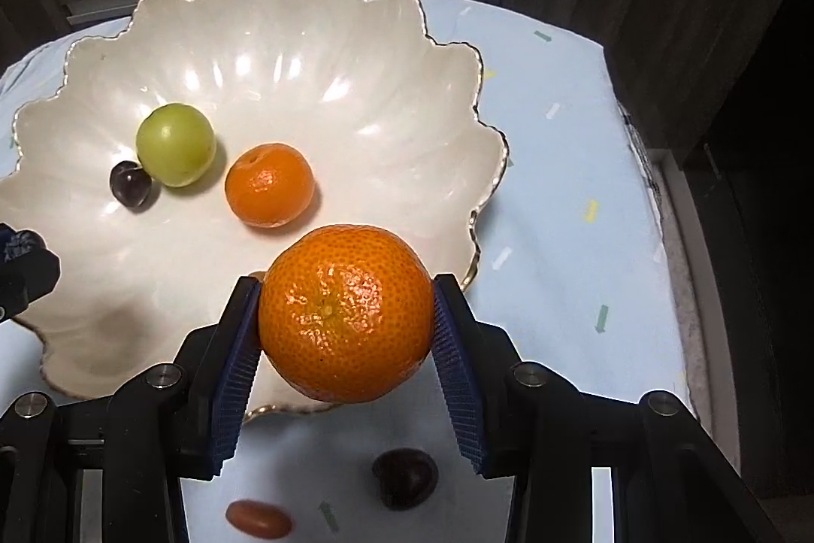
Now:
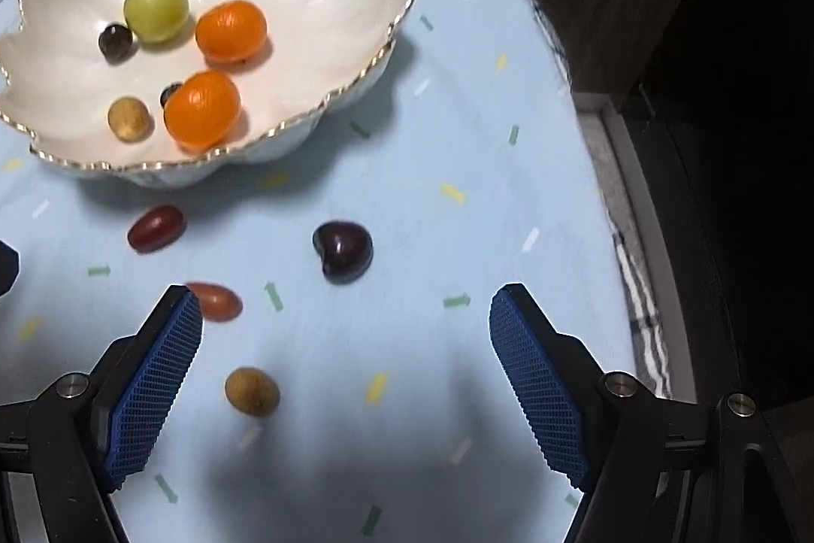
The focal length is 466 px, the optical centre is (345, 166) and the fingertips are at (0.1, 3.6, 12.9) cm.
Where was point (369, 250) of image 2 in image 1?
[434, 477]
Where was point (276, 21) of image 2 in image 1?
[322, 158]
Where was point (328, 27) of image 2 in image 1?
[386, 170]
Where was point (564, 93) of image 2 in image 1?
[659, 254]
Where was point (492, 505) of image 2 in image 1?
out of view
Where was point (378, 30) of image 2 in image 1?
[452, 198]
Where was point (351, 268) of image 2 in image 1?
[413, 497]
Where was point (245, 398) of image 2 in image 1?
out of view
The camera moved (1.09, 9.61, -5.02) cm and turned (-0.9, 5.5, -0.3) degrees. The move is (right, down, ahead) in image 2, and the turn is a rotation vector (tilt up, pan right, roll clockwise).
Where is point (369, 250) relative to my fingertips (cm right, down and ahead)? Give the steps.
Match in image 1: (434, 477)
Lens distortion: too large to triangulate
Depth ≈ 22.2 cm
Right of the camera = (x − centre x) × depth / focal length = (369 − 345) × 22.2 / 466 = 1.1 cm
Down from the camera = (y − centre y) × depth / focal length = (250 − 166) × 22.2 / 466 = 4.0 cm
Offset = (right, down, depth) − fingertips = (1.1, 4.0, 22.2) − (0.1, 3.6, 12.9) = (1.0, 0.4, 9.3) cm
Between the fingers? no
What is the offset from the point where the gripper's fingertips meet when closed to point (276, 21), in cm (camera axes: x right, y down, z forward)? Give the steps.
Match in image 1: (322, 158)
Lens distortion: small
With the camera's turn undone = (322, 158) rotated by (0.9, -5.5, 0.3) degrees = (277, 150)
Parallax in y = 150 − 21 = 129 px
Pixels from centre = 150 − 166 = -16 px
Depth = (focal length × move down − pixels from centre × move ahead) / parallax = (466 × 9.61 − (-16) × (-5.02)) / 129 = (4478.26 − 80.32) / 129 = 4397.94 / 129 = 34.1 cm
Right of the camera ≈ -5.2 cm
Down from the camera ≈ -11.1 cm
Offset = (right, down, depth) − fingertips = (-5.2, -11.1, 34.1) − (0.1, 3.6, 12.9) = (-5.3, -14.7, 21.2) cm
Between the fingers? no
